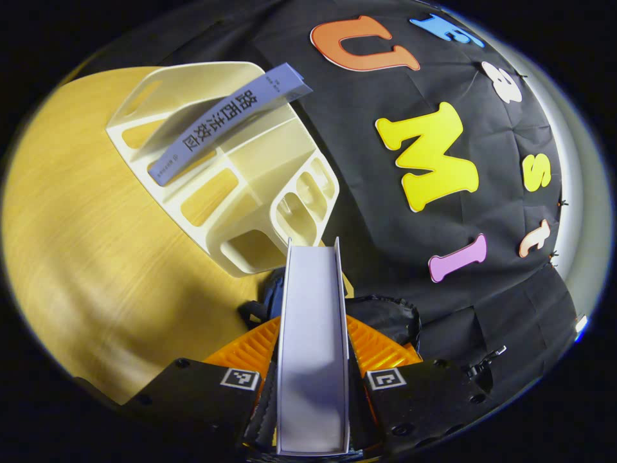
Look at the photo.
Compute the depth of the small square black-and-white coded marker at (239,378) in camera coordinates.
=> 5.6 centimetres
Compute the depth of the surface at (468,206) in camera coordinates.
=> 55.5 centimetres
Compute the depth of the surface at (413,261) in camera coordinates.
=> 67.4 centimetres
